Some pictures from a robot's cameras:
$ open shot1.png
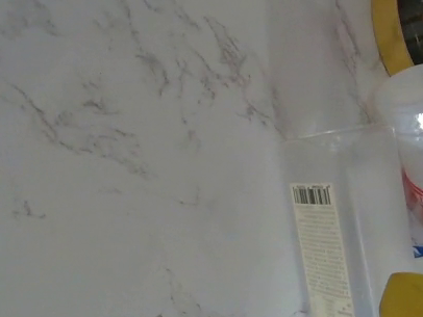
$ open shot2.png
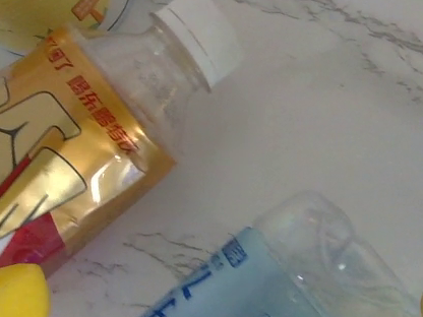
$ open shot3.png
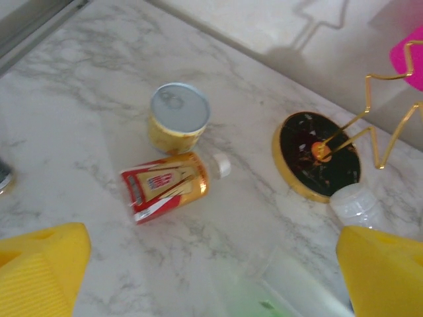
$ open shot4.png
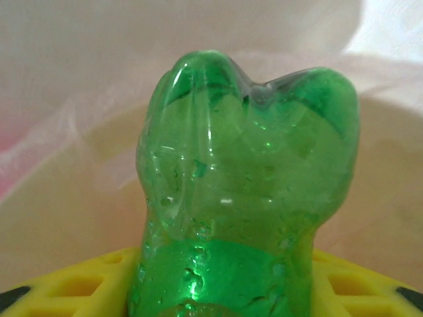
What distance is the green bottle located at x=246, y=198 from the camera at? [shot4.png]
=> The green bottle located at x=246, y=198 sits about 2.6 inches away.
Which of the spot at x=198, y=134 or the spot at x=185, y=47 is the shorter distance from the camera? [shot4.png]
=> The spot at x=198, y=134, by the look of it.
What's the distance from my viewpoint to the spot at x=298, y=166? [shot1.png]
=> The camera is 10.5 inches from the spot at x=298, y=166.
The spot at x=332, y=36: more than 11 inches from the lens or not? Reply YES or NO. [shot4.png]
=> NO
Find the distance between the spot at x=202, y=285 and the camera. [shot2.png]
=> It's about 4.1 inches away.
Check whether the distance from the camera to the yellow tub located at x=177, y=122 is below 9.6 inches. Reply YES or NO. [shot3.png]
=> NO
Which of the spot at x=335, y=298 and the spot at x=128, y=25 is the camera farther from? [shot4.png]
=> The spot at x=128, y=25 is the more distant one.
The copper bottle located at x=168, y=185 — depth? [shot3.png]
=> Looks like 10.8 inches.
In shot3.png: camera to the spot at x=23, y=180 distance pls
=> Its depth is about 11.3 inches.
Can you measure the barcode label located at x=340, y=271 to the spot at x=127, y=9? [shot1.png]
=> Around 7.6 inches.
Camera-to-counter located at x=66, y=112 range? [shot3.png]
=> I'd estimate 13.2 inches.
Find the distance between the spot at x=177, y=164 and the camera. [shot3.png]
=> Roughly 11.4 inches from the viewpoint.
